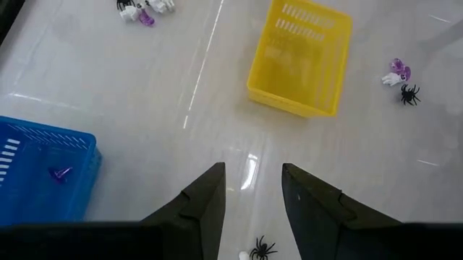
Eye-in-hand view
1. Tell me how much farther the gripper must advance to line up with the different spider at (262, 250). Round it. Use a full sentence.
Along where the gripper points, the separation between its tips and the different spider at (262, 250) is 5 inches.
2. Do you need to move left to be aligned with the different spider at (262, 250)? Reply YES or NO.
NO.
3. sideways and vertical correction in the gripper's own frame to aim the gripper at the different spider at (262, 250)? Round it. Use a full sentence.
The in-plane displacement from the gripper axis to the different spider at (262, 250) amounts to 1 inch right and 7 inches down.
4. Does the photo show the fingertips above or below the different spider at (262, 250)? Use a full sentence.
The fingertips appear above the different spider at (262, 250) in the photo.
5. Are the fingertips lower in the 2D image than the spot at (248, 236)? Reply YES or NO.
NO.
